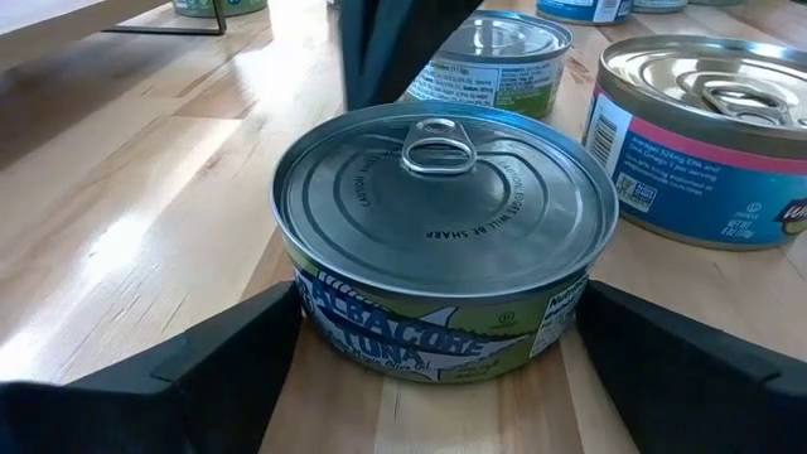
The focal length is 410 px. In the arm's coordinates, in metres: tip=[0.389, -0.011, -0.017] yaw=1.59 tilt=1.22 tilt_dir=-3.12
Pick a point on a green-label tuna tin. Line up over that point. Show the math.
Green-label tuna tin: pixel (444, 206)
Where the gripper would land: (444, 301)
Gap right in the image ≈ -0.001 m
Gap up in the image ≈ 0.005 m
Image right, in the arm's axes = (cos(yaw), sin(yaw)) = (cos(1.59), sin(1.59)) = (-0.019, 1.000)
Image up, in the arm's axes = (-sin(yaw), cos(yaw)) = (-1.000, -0.019)
Move = gap right × image right + gap up × image up = -0.001 × (-0.019, 1.000) + 0.005 × (-1.000, -0.019) = (-0.005, -0.001) m
Goal = tip + move = (0.389, -0.011) + (-0.005, -0.001) = (0.384, -0.012) m
Length of the move = √((-0.005)² + (-0.001)²) = 0.005 m
Already lined up (within 0.02 m)? 0.005 < 0.02, so yes
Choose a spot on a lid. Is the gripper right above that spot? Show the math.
Lid: pixel (497, 35)
Where the gripper would land: (444, 301)
Gap right in the image ≈ 0.035 m
Gap up in the image ≈ 0.144 m
Image right, in the arm's axes = (cos(yaw), sin(yaw)) = (cos(1.59), sin(1.59)) = (-0.019, 1.000)
Image up, in the arm's axes = (-sin(yaw), cos(yaw)) = (-1.000, -0.019)
Move = gap right × image right + gap up × image up = 0.035 × (-0.019, 1.000) + 0.144 × (-1.000, -0.019) = (-0.145, 0.032) m
Goal = tip + move = (0.389, -0.011) + (-0.145, 0.032) = (0.244, 0.021) m
Length of the move = √((-0.145)² + 0.032²) = 0.148 m
Lined up (within 0.02 m)? 0.148 ≥ 0.02, so no
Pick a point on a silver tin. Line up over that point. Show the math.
Silver tin: pixel (696, 131)
Where the gripper would land: (444, 301)
Gap right in the image ≈ 0.071 m
Gap up in the image ≈ 0.033 m
Image right, in the arm's axes = (cos(yaw), sin(yaw)) = (cos(1.59), sin(1.59)) = (-0.019, 1.000)
Image up, in the arm's axes = (-sin(yaw), cos(yaw)) = (-1.000, -0.019)
Move = gap right × image right + gap up × image up = 0.071 × (-0.019, 1.000) + 0.033 × (-1.000, -0.019) = (-0.034, 0.070) m
Goal = tip + move = (0.389, -0.011) + (-0.034, 0.070) = (0.355, 0.059) m
Length of the move = √((-0.034)² + 0.070²) = 0.078 m
Already lined up (within 0.02 m)? 0.078 ≥ 0.02, so no
